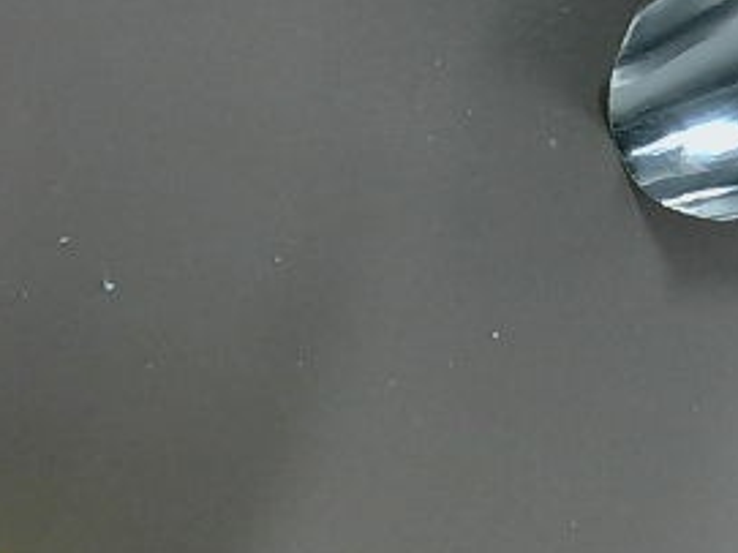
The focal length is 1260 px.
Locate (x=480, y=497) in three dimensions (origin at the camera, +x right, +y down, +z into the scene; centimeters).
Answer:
(3.4, 6.7, 37.8)

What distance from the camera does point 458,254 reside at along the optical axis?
38.8cm

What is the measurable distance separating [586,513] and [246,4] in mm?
189

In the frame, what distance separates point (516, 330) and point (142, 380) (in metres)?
0.114

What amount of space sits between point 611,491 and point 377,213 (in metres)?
0.111

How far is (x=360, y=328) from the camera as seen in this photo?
0.384 m

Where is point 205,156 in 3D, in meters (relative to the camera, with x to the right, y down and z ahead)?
(-0.050, -0.037, 0.391)

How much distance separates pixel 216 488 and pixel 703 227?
0.558ft

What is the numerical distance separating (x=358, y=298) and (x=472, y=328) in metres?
0.036

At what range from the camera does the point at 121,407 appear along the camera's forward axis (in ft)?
1.246

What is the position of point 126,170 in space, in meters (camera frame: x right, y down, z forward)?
(-0.074, -0.032, 0.390)

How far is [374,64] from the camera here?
1.297ft

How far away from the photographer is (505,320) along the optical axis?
0.385m

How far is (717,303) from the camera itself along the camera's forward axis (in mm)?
387

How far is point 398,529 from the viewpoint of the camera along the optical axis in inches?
14.80

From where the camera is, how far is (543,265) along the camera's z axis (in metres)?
0.388

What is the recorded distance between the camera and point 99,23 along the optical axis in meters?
0.396

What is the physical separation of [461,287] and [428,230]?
20 millimetres
